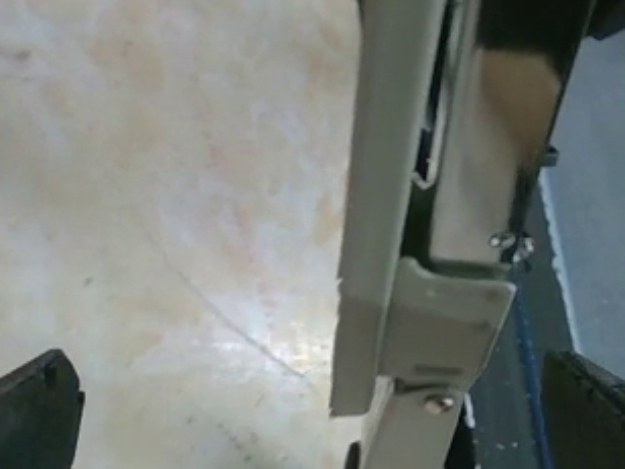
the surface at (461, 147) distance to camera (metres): 0.11
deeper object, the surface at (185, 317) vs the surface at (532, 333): surface at (532, 333)
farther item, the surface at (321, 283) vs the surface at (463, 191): surface at (321, 283)
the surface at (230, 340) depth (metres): 0.27
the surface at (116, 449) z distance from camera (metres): 0.23
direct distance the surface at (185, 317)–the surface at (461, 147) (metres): 0.17
